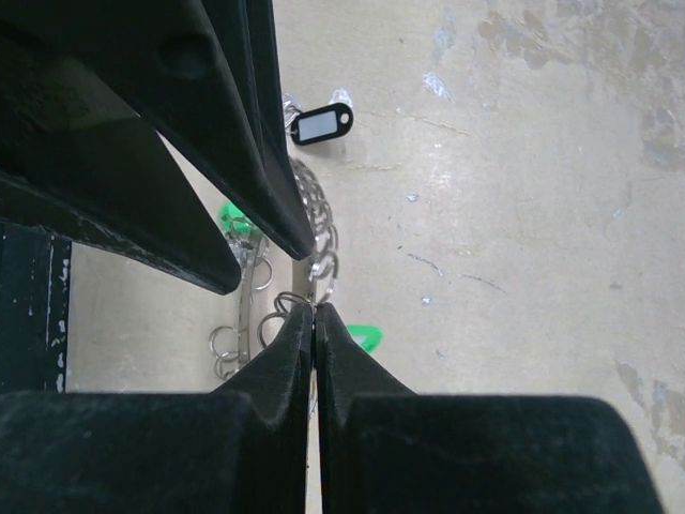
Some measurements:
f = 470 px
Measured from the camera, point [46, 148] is 84 millimeters away.
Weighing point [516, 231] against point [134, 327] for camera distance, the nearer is point [134, 327].
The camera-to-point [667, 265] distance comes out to 340 millimeters.
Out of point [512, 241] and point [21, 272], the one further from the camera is point [512, 241].
